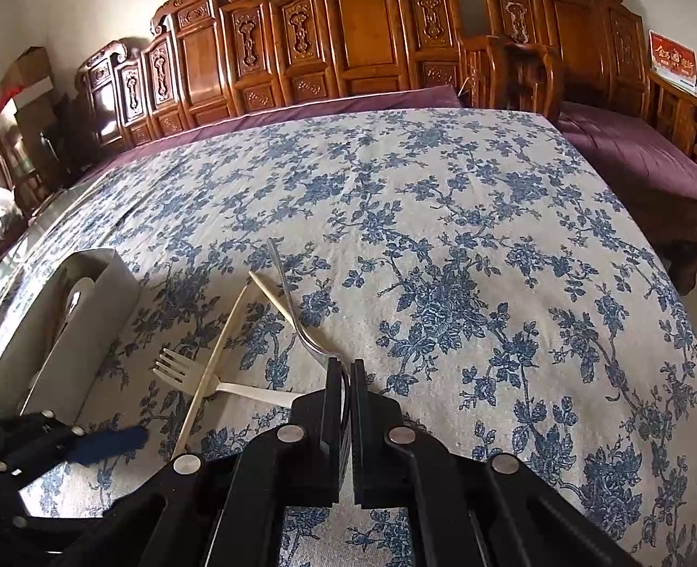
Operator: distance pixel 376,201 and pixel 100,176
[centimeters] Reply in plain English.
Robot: A straight line from pixel 376,201 to pixel 100,176 would be 82.0cm long.
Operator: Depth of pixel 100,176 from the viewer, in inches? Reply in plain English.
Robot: Pixel 100,176 lies at roughly 26.9in from the camera.
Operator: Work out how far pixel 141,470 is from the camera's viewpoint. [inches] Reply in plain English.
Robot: The z-distance from the camera to pixel 141,470 is 6.4in.
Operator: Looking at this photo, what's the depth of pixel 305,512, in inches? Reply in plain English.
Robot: In camera coordinates, pixel 305,512 has a depth of 5.6in.
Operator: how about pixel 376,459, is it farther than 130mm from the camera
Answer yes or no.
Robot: no
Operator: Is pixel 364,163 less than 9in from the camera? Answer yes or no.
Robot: no
